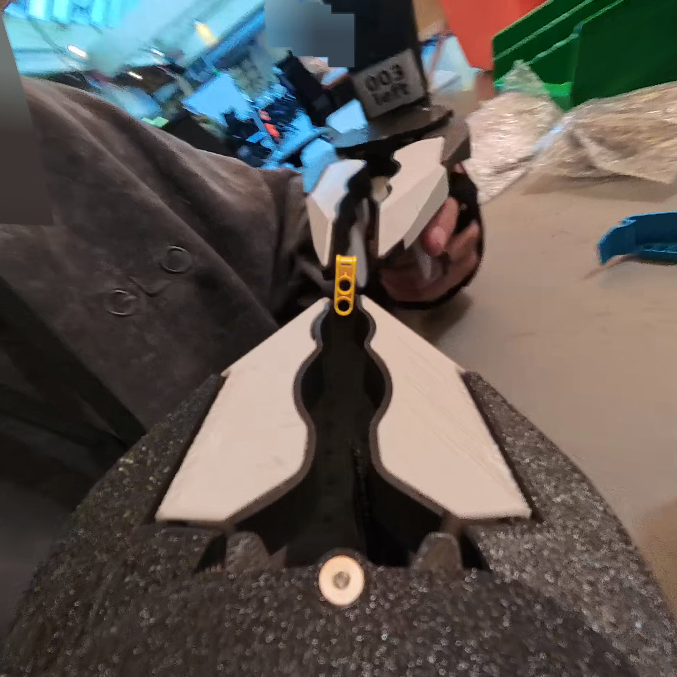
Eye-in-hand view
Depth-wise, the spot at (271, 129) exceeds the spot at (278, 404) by 4308 mm.
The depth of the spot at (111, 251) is 288 mm.
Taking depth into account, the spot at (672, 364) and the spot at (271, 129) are 4952 mm apart.
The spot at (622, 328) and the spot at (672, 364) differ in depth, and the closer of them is the spot at (672, 364).
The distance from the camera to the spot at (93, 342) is 246 mm.
